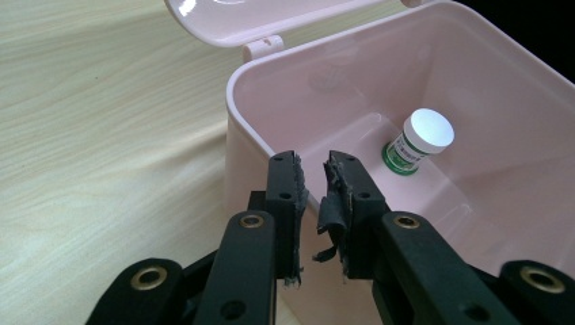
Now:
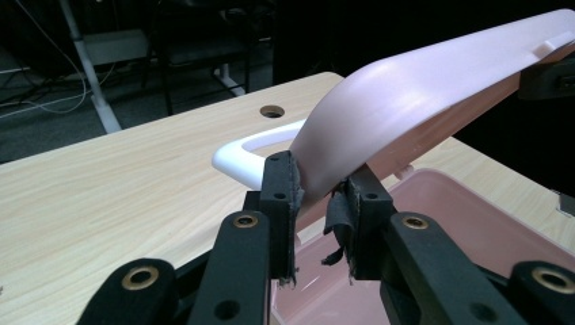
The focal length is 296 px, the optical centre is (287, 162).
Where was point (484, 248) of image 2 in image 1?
[490, 109]
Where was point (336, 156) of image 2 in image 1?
moved
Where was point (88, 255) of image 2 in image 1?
out of view
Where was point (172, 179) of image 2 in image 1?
[99, 13]
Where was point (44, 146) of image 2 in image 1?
out of view
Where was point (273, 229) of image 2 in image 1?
on the gripper
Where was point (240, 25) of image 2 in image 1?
out of view
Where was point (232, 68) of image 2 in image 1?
out of view
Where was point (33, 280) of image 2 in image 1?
out of view
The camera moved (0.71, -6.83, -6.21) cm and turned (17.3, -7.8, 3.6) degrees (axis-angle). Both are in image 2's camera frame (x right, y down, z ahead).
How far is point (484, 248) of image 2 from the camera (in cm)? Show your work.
In image 1: (490, 109)
Lens distortion: small
Corrected for the turn = (490, 109) rotated by (-17.3, 7.8, -3.6) degrees = (550, 183)
Shift in x = 550 − 484 = 66 px
Pixels from centre = 550 − 287 = 263 px
Depth = (focal length × move right − pixels from centre × move ahead) ÷ shift = (296 × 0.71 − 263 × (-6.21)) ÷ 66 = (210.16 − (-1633.23)) ÷ 66 = 1843.39 ÷ 66 = 27.9 cm
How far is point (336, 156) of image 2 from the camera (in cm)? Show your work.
In image 1: it moved, so can't triangulate
Depth by eye ≈ 8.9 cm
